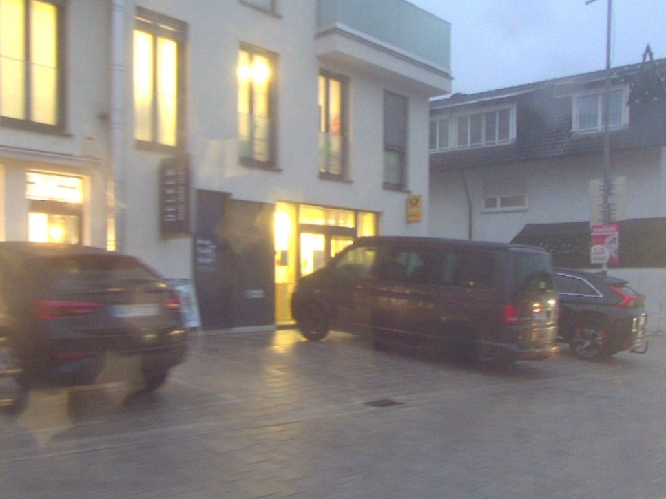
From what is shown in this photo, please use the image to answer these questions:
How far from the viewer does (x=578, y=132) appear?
27.8 meters

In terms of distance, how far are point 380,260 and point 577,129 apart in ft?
61.5

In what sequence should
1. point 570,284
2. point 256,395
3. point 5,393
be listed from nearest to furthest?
point 5,393 < point 256,395 < point 570,284

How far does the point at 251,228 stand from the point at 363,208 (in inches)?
163

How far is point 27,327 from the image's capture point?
5.69m

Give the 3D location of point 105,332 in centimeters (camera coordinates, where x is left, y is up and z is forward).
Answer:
(202, -70, 586)

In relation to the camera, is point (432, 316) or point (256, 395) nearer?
point (256, 395)

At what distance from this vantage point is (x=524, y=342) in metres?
10.5

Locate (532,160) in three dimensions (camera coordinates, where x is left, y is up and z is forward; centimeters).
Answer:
(-790, 342, 2873)

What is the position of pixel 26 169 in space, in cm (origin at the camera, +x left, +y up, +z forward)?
(482, 122, 1042)

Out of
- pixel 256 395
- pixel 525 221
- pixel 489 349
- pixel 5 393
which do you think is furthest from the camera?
pixel 525 221

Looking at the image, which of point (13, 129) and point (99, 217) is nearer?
point (13, 129)

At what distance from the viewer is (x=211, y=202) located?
13584 mm

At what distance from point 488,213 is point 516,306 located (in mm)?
19872

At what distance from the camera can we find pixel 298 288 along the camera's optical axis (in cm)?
1293

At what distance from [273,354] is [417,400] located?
306 centimetres

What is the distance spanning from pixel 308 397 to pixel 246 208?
722cm

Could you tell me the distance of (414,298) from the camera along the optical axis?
36.7 feet

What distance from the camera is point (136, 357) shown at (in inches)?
239

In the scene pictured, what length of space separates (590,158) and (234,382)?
897 inches

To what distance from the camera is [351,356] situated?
10.6 m

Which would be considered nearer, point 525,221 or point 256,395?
point 256,395

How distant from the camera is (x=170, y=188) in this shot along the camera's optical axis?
39.8ft
